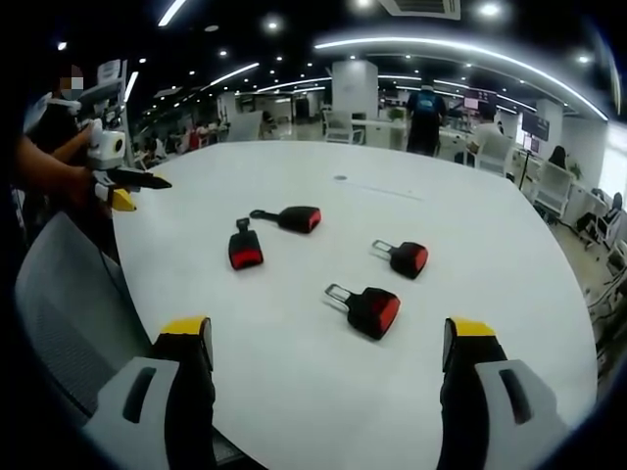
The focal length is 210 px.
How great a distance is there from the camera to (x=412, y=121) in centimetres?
219.4

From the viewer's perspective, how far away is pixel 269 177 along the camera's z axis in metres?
0.665

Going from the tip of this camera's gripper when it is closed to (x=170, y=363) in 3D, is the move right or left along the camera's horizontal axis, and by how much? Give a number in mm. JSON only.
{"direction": "left", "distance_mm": 50}

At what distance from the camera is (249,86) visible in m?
4.964

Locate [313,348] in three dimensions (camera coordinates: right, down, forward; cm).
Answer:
(-0.6, 12.3, 19.4)

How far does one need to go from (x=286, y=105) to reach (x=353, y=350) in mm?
6504

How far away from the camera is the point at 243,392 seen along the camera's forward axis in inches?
5.78

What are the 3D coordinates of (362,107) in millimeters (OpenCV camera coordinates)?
(1033, -2992, 4282)

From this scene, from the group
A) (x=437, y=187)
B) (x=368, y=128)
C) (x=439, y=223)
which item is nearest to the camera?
(x=439, y=223)

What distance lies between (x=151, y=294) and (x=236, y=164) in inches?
29.86

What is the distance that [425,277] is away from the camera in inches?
10.52

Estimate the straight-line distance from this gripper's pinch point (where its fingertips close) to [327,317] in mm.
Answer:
108

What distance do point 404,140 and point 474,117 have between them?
4.336 ft

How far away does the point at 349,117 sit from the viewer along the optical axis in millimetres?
2804

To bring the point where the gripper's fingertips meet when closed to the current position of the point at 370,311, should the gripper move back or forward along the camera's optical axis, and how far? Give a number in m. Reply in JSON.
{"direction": "forward", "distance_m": 0.074}

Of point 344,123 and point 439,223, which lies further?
point 344,123

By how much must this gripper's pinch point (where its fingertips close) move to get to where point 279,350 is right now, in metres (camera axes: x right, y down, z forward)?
(-0.047, 0.064, 0.066)

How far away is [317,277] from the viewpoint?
11.13 inches

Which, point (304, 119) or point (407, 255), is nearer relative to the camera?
point (407, 255)

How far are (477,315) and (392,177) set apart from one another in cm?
51.6

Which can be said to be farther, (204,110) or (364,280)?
(204,110)

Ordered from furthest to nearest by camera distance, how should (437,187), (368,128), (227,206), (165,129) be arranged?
(165,129), (368,128), (437,187), (227,206)

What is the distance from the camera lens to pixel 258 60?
13.136ft

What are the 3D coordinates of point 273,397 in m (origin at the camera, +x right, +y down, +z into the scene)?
(-0.044, 0.156, 0.146)

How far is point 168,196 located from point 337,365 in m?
0.781

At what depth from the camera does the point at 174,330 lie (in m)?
0.059

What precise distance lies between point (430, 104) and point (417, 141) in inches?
21.67
